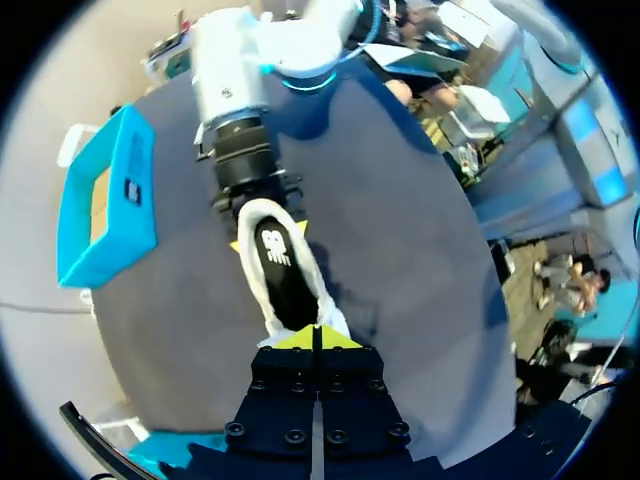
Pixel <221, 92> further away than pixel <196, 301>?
nope
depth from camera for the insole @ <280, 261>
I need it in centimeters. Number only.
30.4
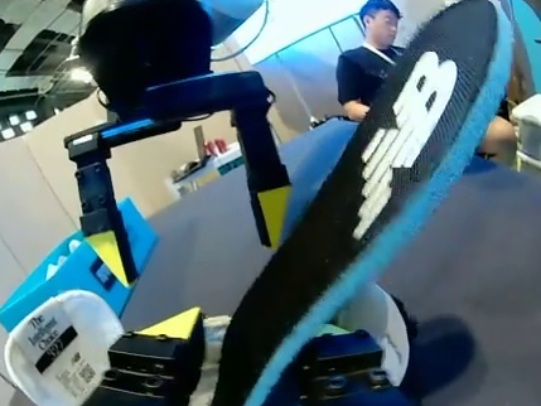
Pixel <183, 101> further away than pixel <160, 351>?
yep
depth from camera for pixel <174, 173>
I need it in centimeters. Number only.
182.3
